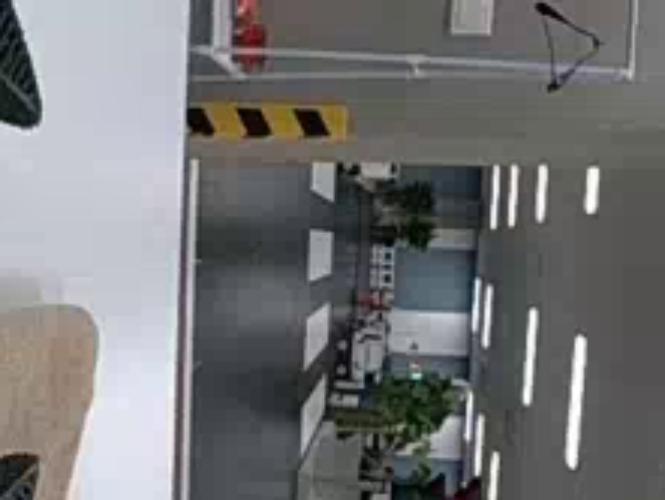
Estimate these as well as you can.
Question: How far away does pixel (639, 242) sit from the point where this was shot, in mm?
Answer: 4970 millimeters

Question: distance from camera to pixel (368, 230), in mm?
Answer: 10712 millimeters

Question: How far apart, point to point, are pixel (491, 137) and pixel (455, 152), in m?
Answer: 0.391 meters

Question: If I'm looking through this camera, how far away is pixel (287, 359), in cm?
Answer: 589.6 centimeters

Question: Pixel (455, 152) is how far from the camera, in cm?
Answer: 247.5 centimeters

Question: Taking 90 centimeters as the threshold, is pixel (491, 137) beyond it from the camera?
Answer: Yes

